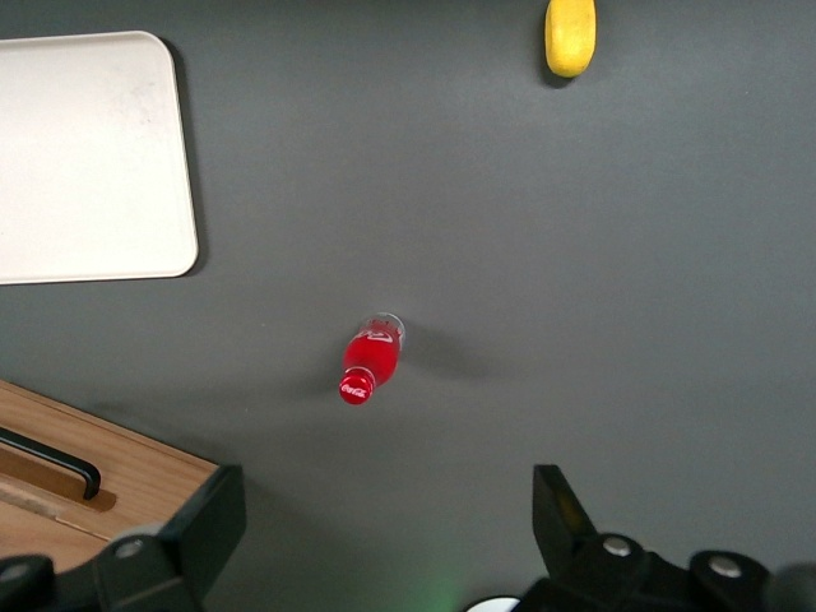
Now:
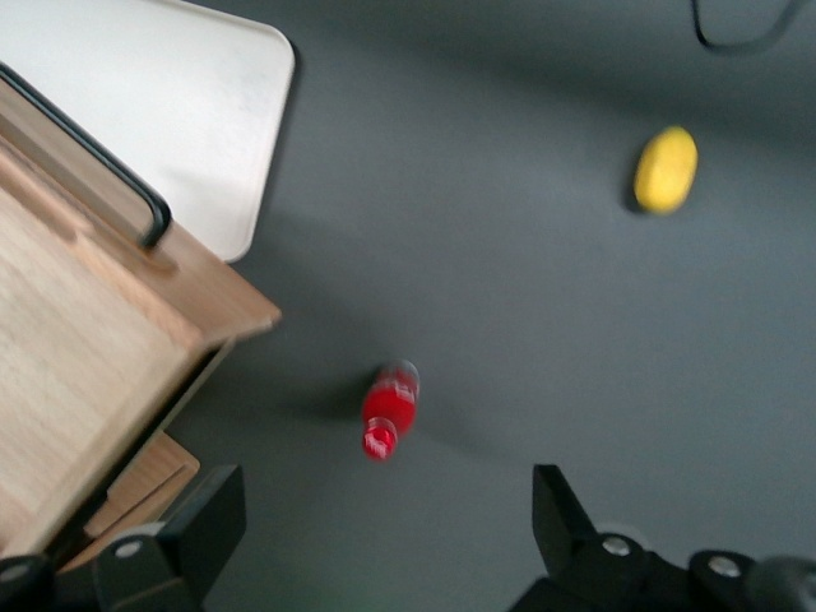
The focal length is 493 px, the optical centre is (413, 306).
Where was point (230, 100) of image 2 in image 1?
[129, 117]
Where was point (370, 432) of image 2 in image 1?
[345, 383]
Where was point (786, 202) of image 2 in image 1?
[710, 17]
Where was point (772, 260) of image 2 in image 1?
[715, 84]
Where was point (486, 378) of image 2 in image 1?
[465, 301]
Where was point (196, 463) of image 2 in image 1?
hidden
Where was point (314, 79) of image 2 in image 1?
[198, 68]
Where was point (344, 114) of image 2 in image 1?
[239, 91]
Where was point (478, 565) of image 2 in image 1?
[521, 483]
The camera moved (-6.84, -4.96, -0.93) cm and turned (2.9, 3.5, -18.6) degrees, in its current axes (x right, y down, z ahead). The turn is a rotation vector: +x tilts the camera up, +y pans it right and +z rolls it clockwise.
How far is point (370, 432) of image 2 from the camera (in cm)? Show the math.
Match in image 1: (345, 383)
Lens distortion: small
With the camera's turn undone = (345, 383) rotated by (-2.9, -3.5, 18.6) degrees = (288, 378)
Shift in x = 288 - 370 = -82 px
Pixels from centre = 288 - 413 = -125 px
Depth = (focal length * move right - pixels from centre * move ahead) / shift = (493 * (-6.84) - (-125) * (-0.93)) / (-82) = (-3372.12 - 116.25) / (-82) = -3488.37 / (-82) = 42.5 cm
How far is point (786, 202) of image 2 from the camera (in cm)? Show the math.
Match in image 1: (710, 17)
Lens distortion: small
With the camera's turn undone = (710, 17) rotated by (-2.9, -3.5, 18.6) degrees = (732, 157)
Shift in x = 732 - 786 = -54 px
Pixels from centre = 732 - 413 = 319 px
Depth = (focal length * move right - pixels from centre * move ahead) / shift = (493 * (-6.84) - 319 * (-0.93)) / (-54) = (-3372.12 - (-296.67)) / (-54) = -3075.45 / (-54) = 57.0 cm
